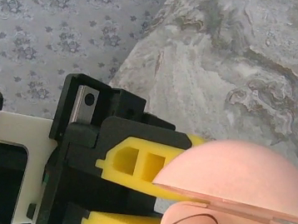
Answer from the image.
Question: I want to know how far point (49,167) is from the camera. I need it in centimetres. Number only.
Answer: 15.8

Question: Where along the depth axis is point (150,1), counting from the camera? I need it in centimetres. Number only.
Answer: 69.5

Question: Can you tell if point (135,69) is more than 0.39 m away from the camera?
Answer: yes

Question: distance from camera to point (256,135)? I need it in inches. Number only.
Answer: 13.8

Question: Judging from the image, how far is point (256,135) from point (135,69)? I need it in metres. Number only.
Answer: 0.314

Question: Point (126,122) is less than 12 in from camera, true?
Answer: yes

